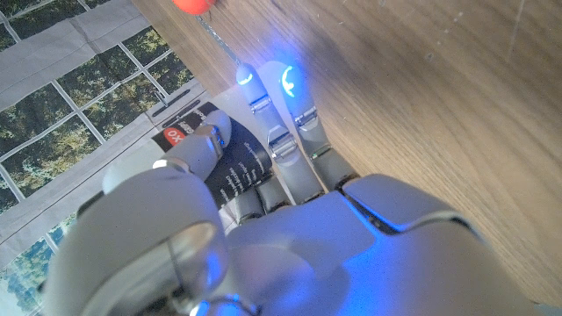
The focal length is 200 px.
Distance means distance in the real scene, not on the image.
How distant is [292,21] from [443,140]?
163mm

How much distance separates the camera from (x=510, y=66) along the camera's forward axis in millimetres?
103

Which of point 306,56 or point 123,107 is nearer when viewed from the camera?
point 306,56

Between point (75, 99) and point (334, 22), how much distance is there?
2.332 feet

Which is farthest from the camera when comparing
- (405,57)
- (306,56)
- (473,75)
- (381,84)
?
(306,56)

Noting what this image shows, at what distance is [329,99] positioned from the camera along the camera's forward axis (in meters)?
0.218

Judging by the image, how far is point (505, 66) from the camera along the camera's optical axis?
10.4 cm

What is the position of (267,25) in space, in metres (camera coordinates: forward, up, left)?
(0.222, 0.143, 0.010)

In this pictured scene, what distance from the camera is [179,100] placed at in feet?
1.900

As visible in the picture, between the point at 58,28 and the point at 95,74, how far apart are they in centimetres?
19.0

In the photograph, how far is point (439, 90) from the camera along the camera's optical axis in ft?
0.438

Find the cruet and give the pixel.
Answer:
(234, 167)

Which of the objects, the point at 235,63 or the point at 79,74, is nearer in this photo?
the point at 235,63

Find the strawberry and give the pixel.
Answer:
(190, 4)

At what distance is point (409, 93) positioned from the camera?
0.149 m

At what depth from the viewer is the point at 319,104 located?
0.236 meters

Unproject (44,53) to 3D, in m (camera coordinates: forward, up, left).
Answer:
(0.564, 0.287, 0.663)

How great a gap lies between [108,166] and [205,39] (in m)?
0.389

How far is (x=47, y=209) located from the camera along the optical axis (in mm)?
460
